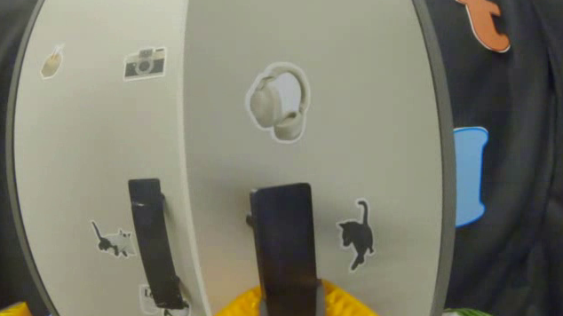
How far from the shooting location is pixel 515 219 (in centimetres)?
63.2

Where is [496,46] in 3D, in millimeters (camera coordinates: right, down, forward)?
(637, -390, 607)

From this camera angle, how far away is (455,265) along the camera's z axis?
651 mm

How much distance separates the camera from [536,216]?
624 mm

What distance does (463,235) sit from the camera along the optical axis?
64.4 cm

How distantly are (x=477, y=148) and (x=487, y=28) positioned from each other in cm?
43.1

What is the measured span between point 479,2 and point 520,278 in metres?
1.07

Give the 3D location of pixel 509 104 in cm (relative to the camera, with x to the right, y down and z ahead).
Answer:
(65.7, -18.6, 61.6)

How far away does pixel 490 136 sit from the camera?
0.62 m

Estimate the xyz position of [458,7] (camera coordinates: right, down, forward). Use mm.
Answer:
(509, -511, 602)

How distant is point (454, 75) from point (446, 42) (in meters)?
0.11

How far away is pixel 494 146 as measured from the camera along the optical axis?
62.6cm

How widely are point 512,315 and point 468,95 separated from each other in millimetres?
960

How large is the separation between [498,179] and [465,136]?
191 millimetres

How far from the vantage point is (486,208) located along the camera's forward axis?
0.64 meters

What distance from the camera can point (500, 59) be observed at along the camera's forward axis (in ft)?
2.00

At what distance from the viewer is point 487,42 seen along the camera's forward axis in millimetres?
606

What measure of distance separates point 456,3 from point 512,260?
94.3 centimetres
